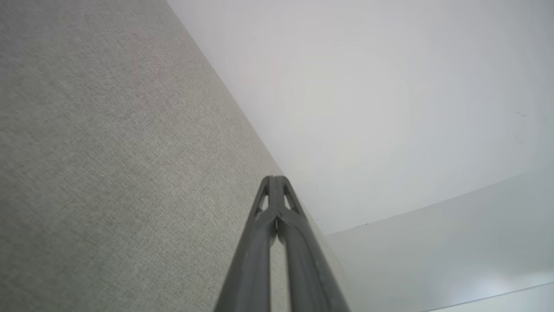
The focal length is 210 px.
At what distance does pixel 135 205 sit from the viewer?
0.543 feet

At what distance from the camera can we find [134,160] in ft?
0.590

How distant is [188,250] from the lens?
0.189 meters

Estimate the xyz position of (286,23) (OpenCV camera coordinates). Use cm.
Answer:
(2.3, -28.5, 48.9)

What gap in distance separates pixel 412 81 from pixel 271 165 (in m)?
0.418

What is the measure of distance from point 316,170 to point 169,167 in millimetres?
567

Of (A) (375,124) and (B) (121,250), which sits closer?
(B) (121,250)

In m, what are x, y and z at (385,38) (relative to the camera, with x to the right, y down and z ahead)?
(0.249, -0.247, 0.481)

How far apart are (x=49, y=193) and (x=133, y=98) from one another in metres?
0.111

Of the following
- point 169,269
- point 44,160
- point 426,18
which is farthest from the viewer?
point 426,18

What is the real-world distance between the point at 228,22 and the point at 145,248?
1.648ft

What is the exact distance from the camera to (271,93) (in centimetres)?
58.1

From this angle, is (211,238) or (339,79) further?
(339,79)

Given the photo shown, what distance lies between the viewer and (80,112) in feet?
0.519

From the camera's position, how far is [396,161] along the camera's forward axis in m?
0.682

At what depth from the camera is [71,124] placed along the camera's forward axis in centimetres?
14.9

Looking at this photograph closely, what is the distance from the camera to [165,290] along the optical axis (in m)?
0.162

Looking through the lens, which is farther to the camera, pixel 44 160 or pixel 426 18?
pixel 426 18

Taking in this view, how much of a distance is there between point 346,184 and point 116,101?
27.57 inches

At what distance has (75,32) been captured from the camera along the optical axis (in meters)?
0.182

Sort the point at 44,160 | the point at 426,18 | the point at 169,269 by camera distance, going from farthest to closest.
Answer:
1. the point at 426,18
2. the point at 169,269
3. the point at 44,160

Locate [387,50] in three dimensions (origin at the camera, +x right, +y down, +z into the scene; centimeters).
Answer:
(26.0, -22.7, 49.5)

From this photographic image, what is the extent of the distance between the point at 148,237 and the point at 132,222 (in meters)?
0.017
